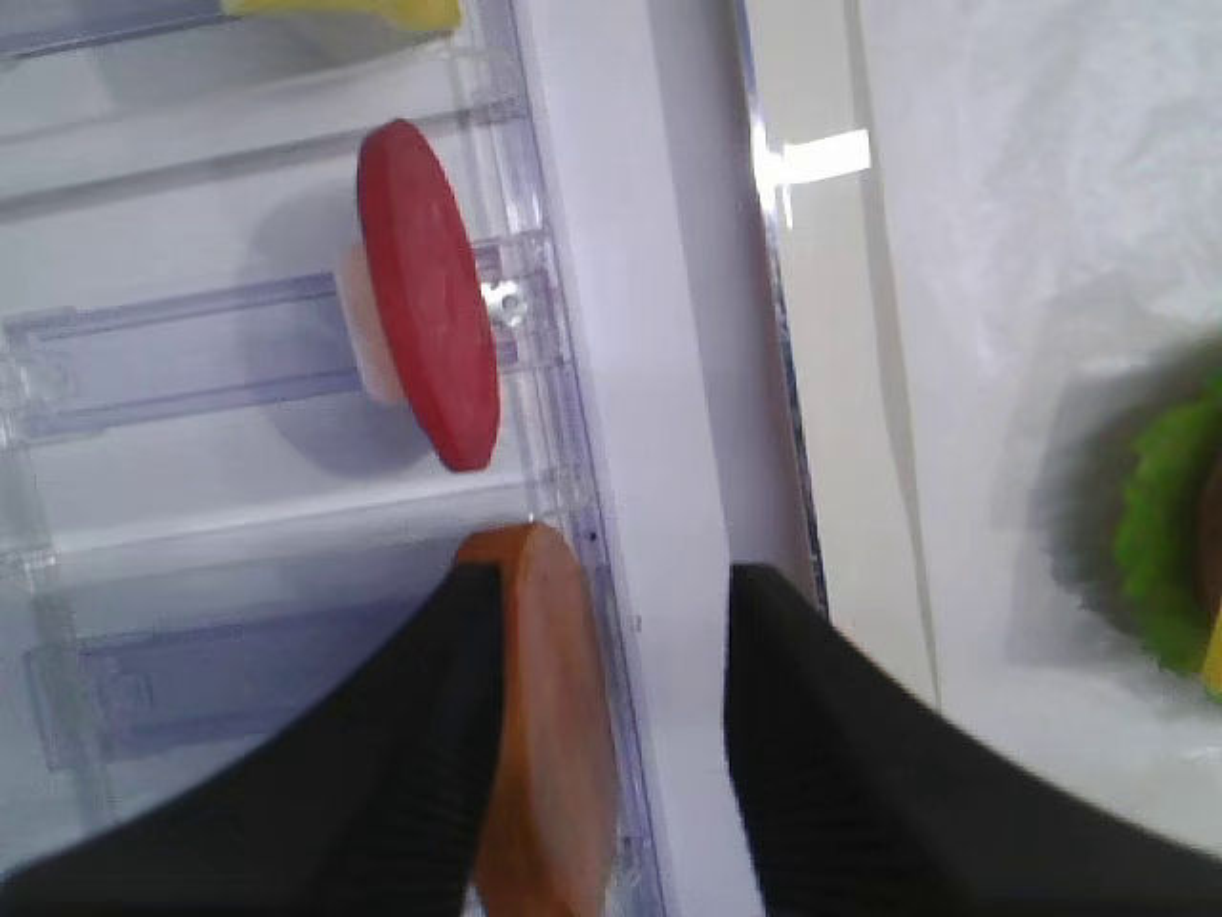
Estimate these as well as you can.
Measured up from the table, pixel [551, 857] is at 9.8 centimeters.
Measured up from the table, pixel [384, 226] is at 7.6 centimeters.
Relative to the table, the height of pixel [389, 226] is 7.6 centimeters.
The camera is 26.8 centimeters above the table.
